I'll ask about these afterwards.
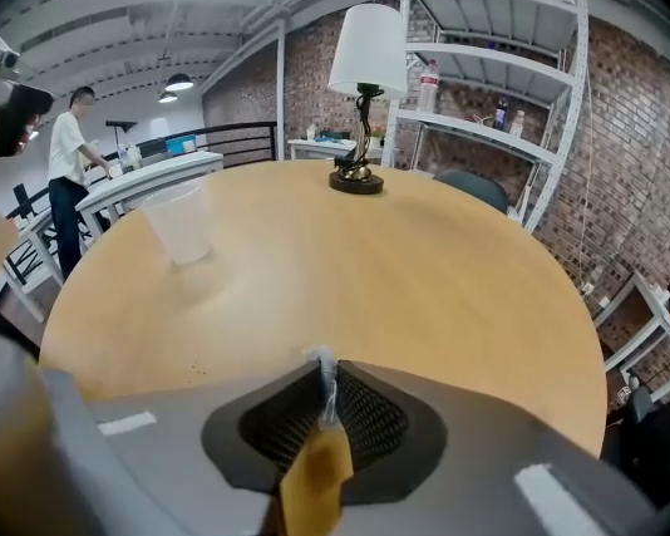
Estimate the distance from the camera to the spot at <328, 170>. 56.9cm
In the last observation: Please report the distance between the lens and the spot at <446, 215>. 34.4cm
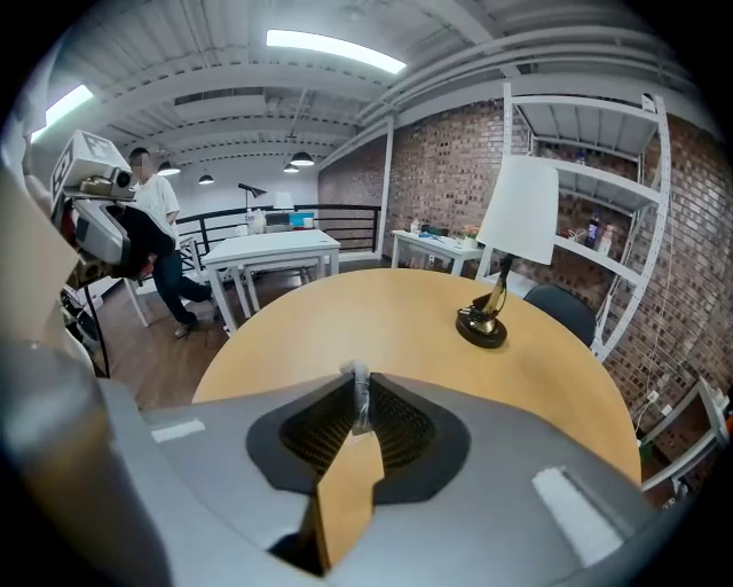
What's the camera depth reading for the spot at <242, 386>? 22.6cm
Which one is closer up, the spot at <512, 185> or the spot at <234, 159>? the spot at <512, 185>
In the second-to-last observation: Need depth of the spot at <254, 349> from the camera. 12.5cm
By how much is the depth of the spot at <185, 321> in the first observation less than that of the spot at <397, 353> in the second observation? 18.9cm
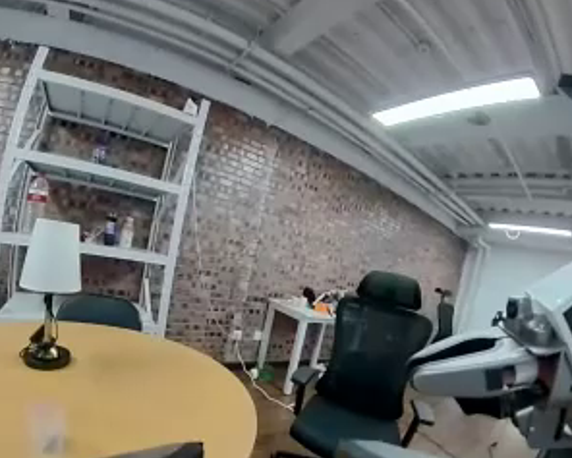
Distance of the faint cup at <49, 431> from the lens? 32.1cm
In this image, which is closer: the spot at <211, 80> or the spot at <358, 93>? the spot at <211, 80>
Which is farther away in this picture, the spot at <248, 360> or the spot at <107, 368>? the spot at <248, 360>
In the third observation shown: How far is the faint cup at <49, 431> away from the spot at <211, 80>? 285.2cm
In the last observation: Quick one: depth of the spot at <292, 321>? 314.8cm
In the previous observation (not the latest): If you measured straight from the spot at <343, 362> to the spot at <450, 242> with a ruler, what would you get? 145.5cm
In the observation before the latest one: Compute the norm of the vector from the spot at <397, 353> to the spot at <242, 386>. 28.4cm
